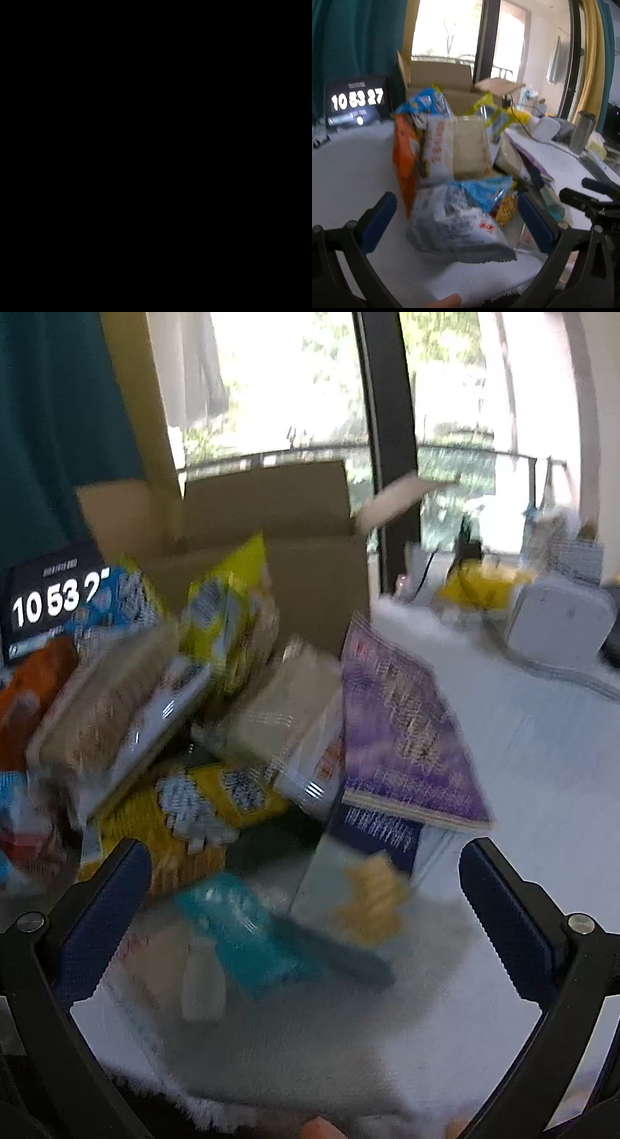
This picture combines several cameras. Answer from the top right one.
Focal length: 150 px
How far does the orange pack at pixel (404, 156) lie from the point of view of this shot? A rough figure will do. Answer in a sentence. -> The distance between the camera and the orange pack at pixel (404, 156) comes out to 15 cm.
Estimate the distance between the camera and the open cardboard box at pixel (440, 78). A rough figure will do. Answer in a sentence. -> The open cardboard box at pixel (440, 78) appears at a camera distance of 53 cm.
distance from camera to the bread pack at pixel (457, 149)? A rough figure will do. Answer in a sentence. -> In camera coordinates, the bread pack at pixel (457, 149) has a depth of 19 cm.
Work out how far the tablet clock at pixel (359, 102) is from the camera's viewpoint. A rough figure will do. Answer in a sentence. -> The distance between the camera and the tablet clock at pixel (359, 102) comes out to 35 cm.
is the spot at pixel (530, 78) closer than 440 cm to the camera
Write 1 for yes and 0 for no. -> 1
